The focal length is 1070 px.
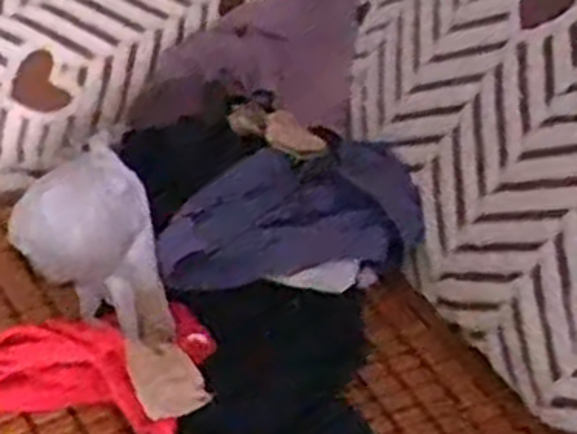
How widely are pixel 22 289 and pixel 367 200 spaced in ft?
1.071

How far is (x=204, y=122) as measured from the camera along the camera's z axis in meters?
1.070

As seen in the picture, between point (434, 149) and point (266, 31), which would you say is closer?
point (434, 149)

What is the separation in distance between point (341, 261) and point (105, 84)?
12.91 inches

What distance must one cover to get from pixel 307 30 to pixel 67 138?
0.285m

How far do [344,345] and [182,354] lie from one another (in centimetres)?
18.0

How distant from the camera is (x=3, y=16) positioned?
109.1cm

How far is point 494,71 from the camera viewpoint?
0.983 meters

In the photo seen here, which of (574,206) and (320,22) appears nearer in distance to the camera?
(574,206)

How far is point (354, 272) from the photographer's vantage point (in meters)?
0.994

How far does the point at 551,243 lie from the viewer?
91.2 cm

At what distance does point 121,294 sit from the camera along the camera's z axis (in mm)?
840

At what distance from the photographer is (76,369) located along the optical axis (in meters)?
0.821

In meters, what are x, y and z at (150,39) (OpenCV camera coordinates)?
(-0.148, -0.189, 1.148)

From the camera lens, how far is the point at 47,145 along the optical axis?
1115mm

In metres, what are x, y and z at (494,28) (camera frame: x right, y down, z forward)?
(0.186, -0.171, 1.013)

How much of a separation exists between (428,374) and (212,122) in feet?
1.086

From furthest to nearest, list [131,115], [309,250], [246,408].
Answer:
[131,115]
[309,250]
[246,408]

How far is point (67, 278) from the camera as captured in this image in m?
0.951

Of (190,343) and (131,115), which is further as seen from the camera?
(131,115)

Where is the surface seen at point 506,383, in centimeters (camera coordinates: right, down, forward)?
(18.7, 14.4, 93.5)

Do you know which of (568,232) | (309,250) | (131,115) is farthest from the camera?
(131,115)

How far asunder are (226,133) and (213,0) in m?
0.209
